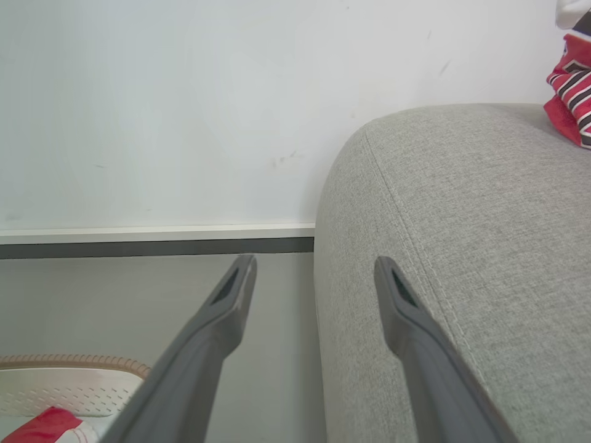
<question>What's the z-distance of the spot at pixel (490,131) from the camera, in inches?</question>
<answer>8.7 in</answer>
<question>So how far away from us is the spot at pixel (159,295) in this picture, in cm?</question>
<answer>52.9 cm</answer>
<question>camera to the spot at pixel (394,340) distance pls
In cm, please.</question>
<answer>7.9 cm</answer>
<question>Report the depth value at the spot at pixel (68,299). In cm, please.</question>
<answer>51.7 cm</answer>
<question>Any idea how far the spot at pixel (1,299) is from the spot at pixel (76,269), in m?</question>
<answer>0.118 m</answer>
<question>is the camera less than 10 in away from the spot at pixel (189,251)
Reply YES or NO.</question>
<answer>NO</answer>
